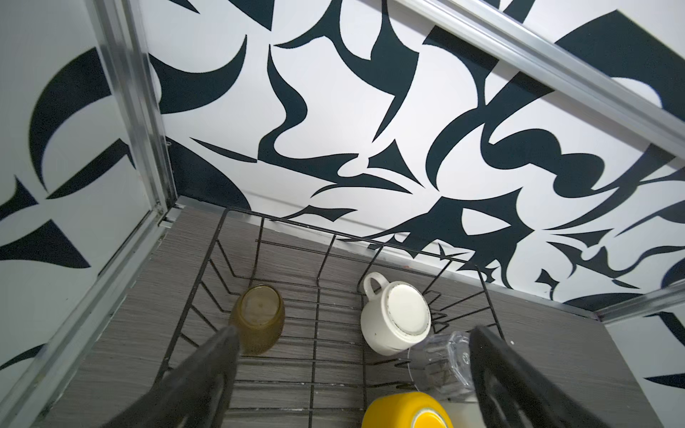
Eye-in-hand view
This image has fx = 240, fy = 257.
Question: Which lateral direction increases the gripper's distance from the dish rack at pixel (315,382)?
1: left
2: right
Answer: 2

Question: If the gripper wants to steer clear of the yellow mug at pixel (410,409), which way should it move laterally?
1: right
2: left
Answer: 2

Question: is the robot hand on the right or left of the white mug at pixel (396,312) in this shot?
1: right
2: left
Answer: 2

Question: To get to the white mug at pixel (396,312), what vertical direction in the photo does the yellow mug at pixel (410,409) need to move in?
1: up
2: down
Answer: 1

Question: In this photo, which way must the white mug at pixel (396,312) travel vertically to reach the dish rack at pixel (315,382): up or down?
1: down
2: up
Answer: 1

